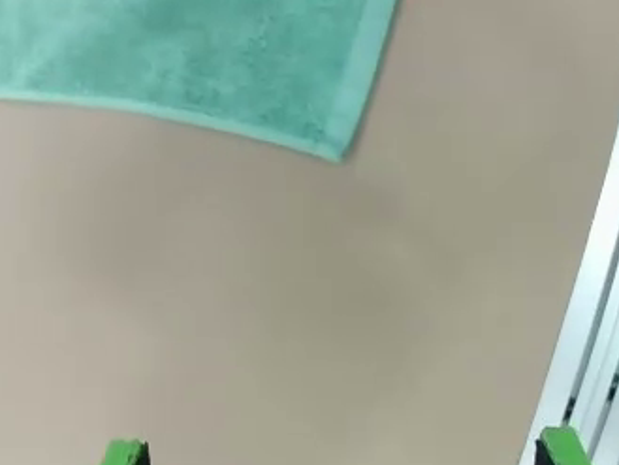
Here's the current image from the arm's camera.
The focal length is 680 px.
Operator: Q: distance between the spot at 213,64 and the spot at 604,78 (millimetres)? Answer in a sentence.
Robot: A straight line from the spot at 213,64 to the spot at 604,78 would be 225 millimetres long.
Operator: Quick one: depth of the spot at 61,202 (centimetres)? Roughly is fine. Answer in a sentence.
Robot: The depth of the spot at 61,202 is 43 centimetres.
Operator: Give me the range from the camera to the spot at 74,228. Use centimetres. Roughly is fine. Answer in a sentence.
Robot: The spot at 74,228 appears at a camera distance of 44 centimetres.
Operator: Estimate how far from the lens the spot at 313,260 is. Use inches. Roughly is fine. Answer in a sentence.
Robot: In camera coordinates, the spot at 313,260 has a depth of 16 inches.
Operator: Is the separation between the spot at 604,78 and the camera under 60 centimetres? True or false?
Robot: true
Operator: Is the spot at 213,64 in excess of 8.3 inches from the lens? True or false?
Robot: true
